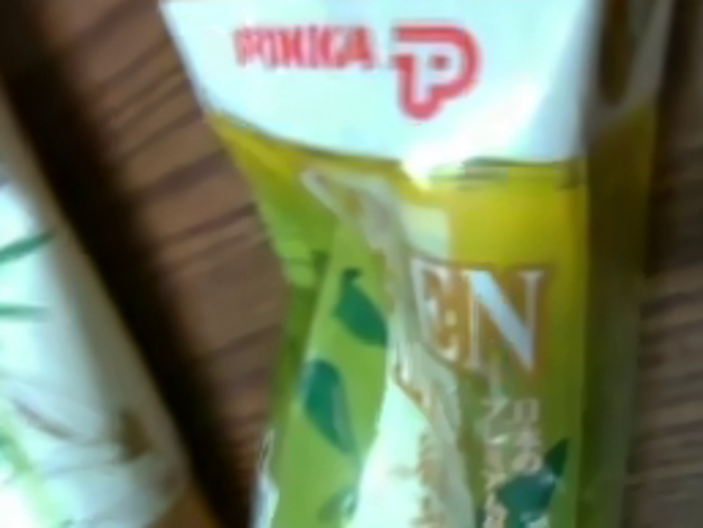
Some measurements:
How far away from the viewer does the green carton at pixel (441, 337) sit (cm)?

10.1 centimetres.

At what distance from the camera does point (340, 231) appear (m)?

0.118 metres.

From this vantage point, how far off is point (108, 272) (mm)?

195 millimetres.

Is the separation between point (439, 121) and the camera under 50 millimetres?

No.

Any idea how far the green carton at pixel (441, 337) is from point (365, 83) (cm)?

2.9 centimetres.

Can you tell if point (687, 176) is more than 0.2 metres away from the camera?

No.

